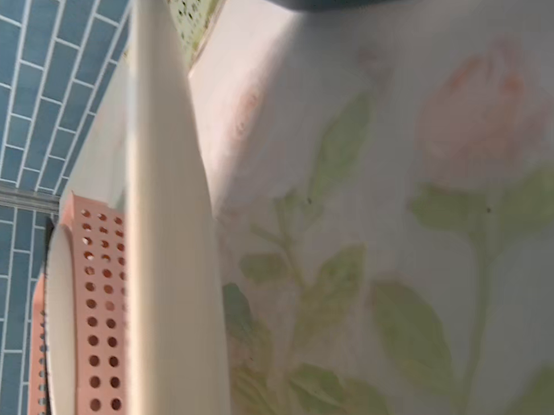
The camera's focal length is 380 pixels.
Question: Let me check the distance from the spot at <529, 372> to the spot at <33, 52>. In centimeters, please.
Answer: 68.8 cm or so.

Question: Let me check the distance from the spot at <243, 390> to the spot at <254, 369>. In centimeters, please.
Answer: 1.8 cm or so.

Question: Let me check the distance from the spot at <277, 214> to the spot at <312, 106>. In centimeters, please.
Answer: 6.1 cm or so.

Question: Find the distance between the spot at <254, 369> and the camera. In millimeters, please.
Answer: It's roughly 228 mm from the lens.

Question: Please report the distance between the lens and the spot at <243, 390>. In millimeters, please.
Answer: Roughly 233 mm.

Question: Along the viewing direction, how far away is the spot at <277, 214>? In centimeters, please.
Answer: Approximately 24.0 cm.

